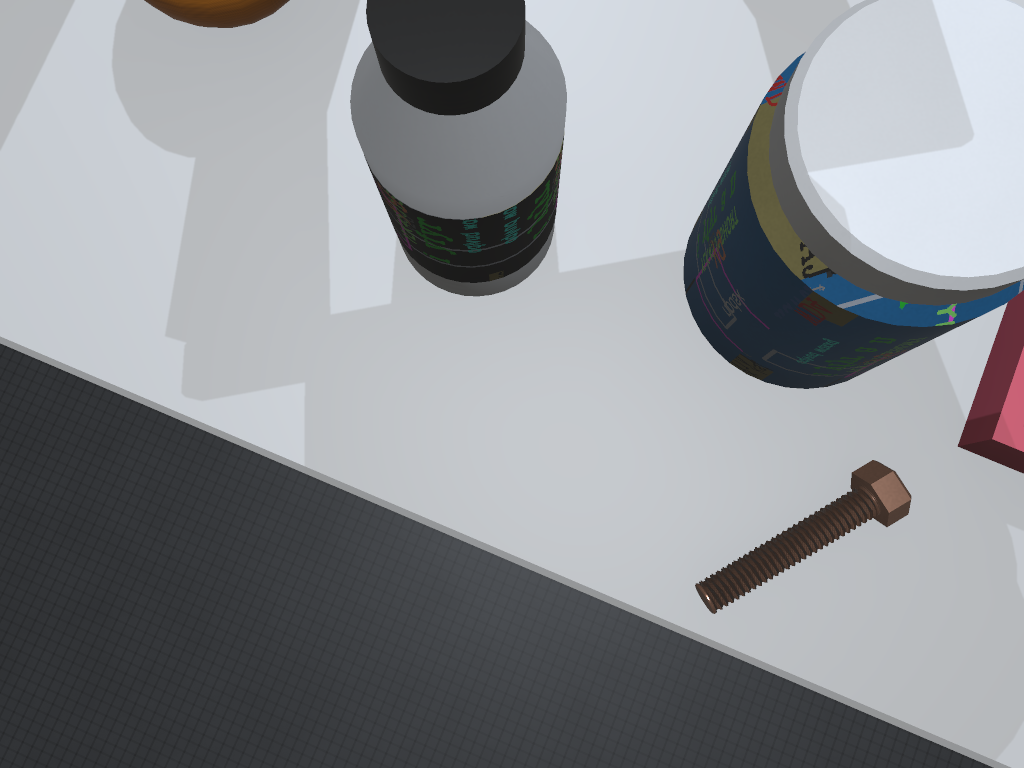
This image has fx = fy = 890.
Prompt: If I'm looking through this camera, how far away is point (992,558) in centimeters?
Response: 26.0

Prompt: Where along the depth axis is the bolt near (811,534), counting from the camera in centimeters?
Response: 25.1

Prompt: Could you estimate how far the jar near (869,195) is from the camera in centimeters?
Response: 17.1

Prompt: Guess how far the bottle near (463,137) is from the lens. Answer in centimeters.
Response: 18.4

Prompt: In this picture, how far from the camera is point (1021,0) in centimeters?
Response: 29.0

